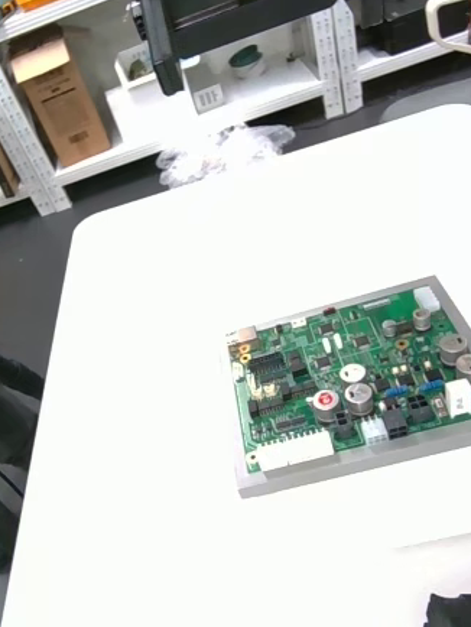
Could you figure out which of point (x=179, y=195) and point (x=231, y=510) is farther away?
Point (x=179, y=195)
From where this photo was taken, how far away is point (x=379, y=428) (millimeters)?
About 395 mm
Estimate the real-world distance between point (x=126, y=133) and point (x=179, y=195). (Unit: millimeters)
About 1534 mm
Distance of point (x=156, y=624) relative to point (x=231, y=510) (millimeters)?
About 125 mm
